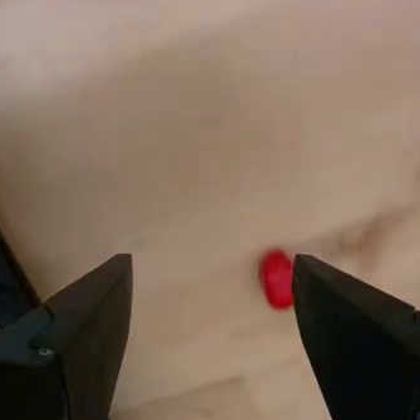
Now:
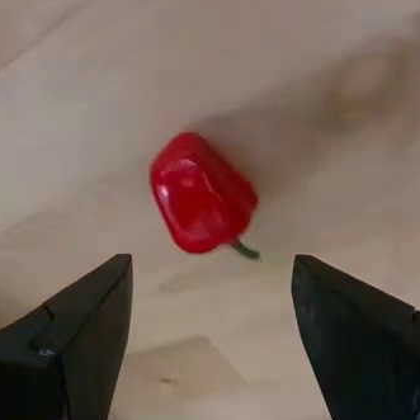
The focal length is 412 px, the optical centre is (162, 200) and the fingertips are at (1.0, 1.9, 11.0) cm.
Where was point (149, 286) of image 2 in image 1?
[222, 333]
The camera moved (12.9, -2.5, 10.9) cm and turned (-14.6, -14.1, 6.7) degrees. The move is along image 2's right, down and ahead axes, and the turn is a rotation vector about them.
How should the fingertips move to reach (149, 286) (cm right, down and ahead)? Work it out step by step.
In image 1: (222, 333)
Lens distortion: small
Corrected for the turn = (222, 333) rotated by (14.6, 14.1, -6.7) degrees = (336, 215)
Shift in x = 336 − 149 = 187 px
Pixels from centre = 336 − 162 = 174 px
Depth = (focal length × move right − pixels from centre × move ahead) / shift = (412 × 12.9 − 174 × 10.9) / 187 = (5314.8 − 1896.6) / 187 = 3418.2 / 187 = 18.3 cm
Right of the camera = (x − centre x) × depth / focal length = (149 − 162) × 18.3 / 412 = -0.6 cm
Down from the camera = (y − centre y) × depth / focal length = (286 − 200) × 18.3 / 412 = 3.8 cm
From the fingertips = (right, down, depth) − fingertips = (-0.6, 3.8, 18.3) − (1.0, 1.9, 11.0) = (-1.6, 1.9, 7.3) cm
Between the fingers? no
